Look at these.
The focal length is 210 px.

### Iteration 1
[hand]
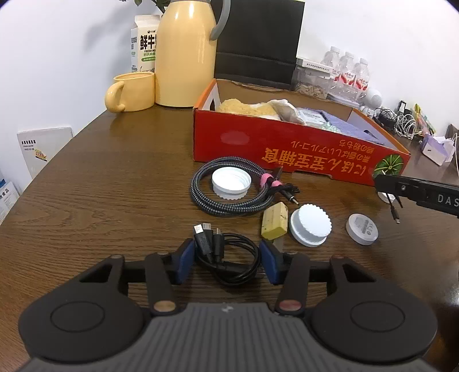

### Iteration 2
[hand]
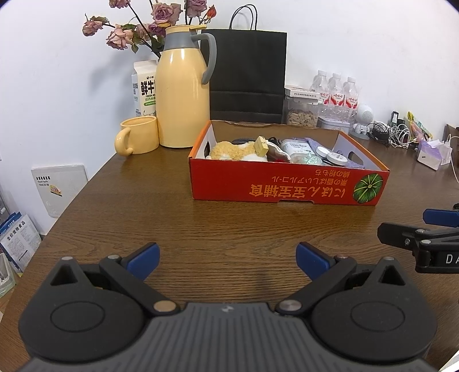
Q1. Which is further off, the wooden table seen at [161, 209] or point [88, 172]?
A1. Point [88, 172] sits farther back.

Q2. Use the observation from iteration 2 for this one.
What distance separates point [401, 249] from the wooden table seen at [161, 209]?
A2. Around 14.5 inches, point to point.

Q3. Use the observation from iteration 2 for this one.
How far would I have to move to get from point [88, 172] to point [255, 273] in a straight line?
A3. It's about 36.7 inches.

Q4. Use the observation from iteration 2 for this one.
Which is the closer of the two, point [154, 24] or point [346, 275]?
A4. Point [346, 275], by the look of it.

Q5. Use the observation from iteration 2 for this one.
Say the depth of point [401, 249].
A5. 9.0 inches or so.

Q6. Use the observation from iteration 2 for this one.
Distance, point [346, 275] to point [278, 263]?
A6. Approximately 6.3 inches.

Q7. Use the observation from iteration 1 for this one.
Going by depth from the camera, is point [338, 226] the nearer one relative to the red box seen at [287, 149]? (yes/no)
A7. yes

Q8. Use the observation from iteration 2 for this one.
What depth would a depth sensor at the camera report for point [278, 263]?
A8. The depth is 9.0 inches.

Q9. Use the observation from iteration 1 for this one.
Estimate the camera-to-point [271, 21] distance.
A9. About 17.0 inches.

